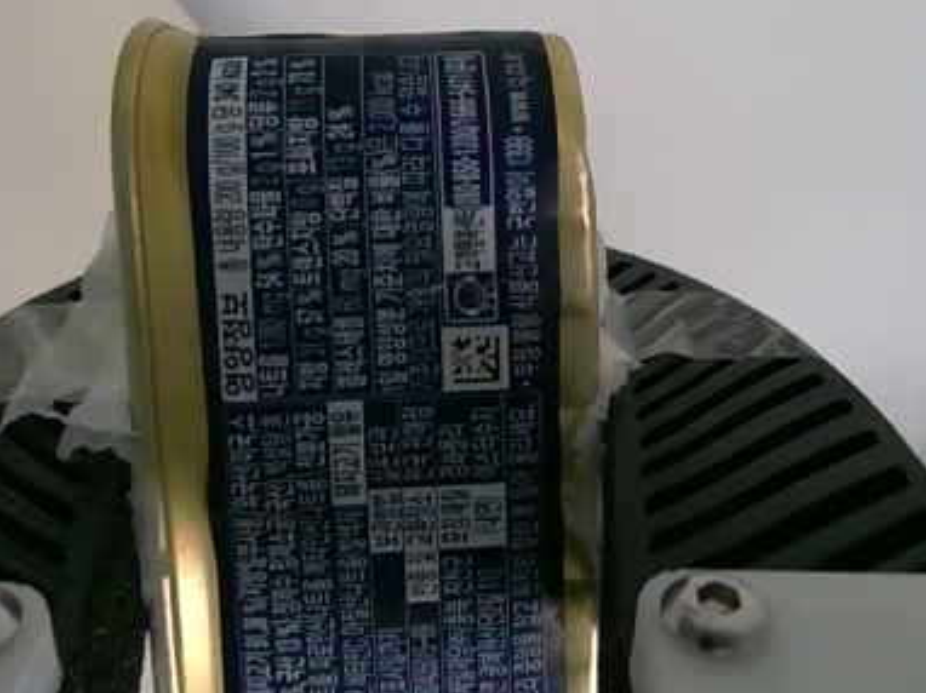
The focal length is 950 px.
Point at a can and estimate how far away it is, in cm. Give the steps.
Location: (357, 231)
Edge pixels: (139, 426), (594, 396)
Apparent size = sqrt((594 - 139)^2 + (426 - 396)^2) = 456 px
Physical size: about 4.6 cm
Distance from the camera = focal length * physical size / apparent size = 950 * 4.6 / 456 = 9.6 cm
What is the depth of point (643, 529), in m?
0.080
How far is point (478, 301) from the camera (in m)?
0.095
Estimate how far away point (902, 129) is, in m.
0.901
